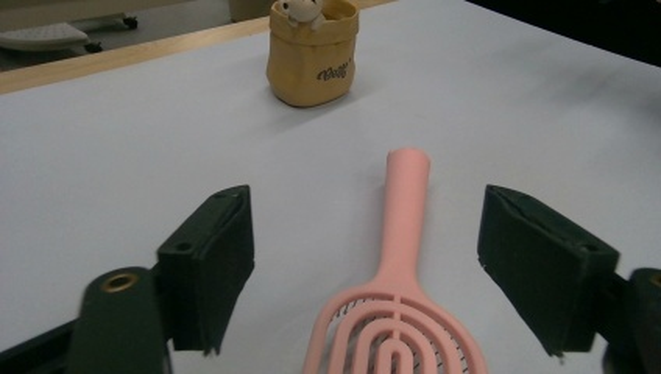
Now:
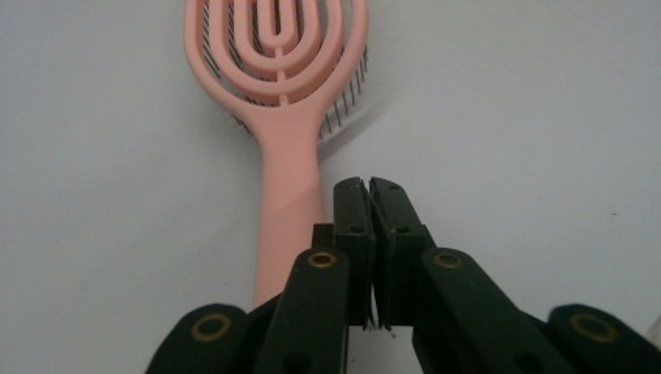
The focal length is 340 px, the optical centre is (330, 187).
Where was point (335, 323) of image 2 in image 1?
on the gripper
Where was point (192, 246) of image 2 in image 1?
out of view
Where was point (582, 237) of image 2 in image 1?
out of view
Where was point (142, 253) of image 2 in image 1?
out of view
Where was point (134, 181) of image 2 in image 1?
[260, 351]
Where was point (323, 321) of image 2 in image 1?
on the gripper
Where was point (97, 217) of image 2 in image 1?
out of view
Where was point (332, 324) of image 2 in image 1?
on the gripper
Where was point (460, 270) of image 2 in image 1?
on the gripper
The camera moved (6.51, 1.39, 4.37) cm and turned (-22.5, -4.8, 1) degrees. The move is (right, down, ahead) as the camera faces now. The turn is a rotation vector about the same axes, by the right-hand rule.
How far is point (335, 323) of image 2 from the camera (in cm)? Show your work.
In image 1: it moves with the camera, so can't triangulate
Depth ~ 5.1 cm
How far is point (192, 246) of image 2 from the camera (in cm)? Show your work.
In image 1: out of view, so can't triangulate
Depth ~ 13.4 cm
